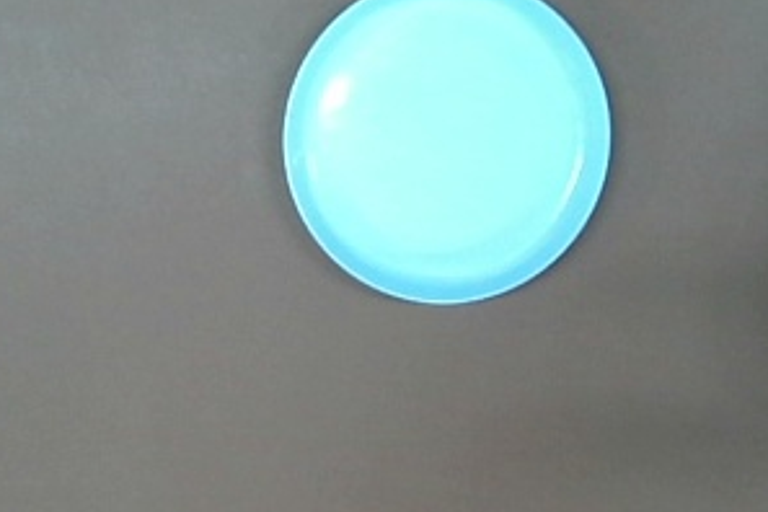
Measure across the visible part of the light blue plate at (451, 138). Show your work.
Real span ≈ 18.6 cm
Edges: (285, 139), (611, 139)
Span in the image = 611 − 285 = 326 px
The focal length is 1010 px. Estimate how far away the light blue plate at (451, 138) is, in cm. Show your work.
Depth = focal length × real span / span in the image = 1010 × 18.6 / 326 = 57.6 cm
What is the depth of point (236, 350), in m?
0.627
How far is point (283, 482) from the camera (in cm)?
64.3
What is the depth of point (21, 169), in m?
0.614
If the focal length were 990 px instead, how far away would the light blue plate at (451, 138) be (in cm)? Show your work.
Depth = focal length × real span / span in the image = 990 × 18.6 / 326 = 56.5 cm
